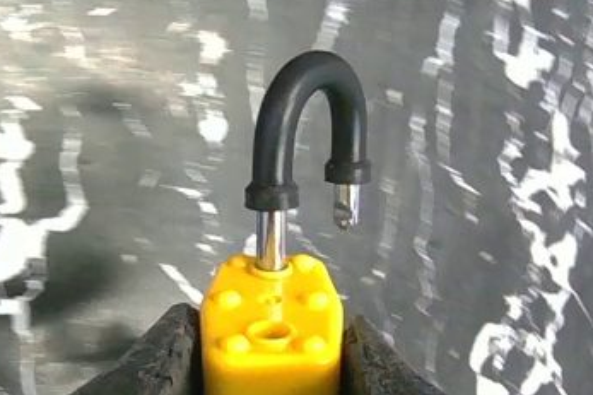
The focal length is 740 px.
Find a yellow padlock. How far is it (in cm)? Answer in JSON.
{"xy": [272, 320], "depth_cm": 12.9}
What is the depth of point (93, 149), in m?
0.189
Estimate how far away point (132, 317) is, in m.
0.201
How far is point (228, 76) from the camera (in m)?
0.208
